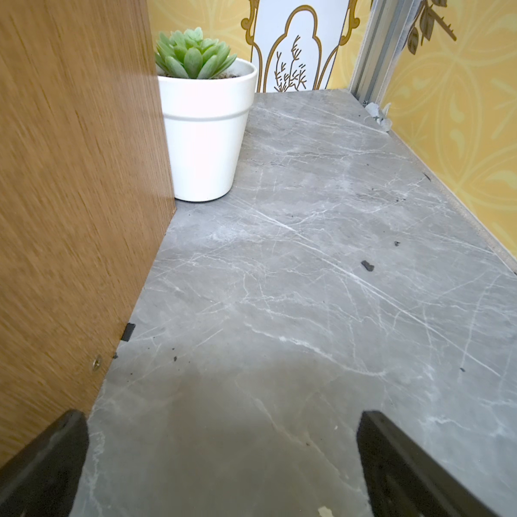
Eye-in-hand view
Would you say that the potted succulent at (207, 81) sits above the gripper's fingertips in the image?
Yes.
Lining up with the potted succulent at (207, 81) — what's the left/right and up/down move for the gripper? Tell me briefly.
Approximately 0.9cm left and 10.0cm up.
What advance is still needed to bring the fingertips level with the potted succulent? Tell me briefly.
Roughly 15.4cm.
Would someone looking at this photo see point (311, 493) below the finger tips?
Yes.
